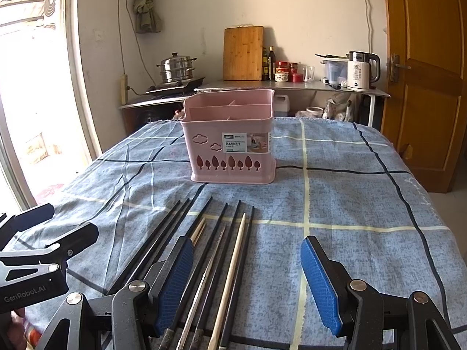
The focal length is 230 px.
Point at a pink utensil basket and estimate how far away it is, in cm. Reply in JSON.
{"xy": [227, 127], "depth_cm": 33.5}
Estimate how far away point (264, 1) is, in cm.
129.7
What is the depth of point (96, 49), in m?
1.098
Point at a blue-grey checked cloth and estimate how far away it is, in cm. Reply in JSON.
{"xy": [342, 187], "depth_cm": 33.2}
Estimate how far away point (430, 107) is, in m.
1.090
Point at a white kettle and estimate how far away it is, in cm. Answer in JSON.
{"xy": [360, 77], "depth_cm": 107.1}
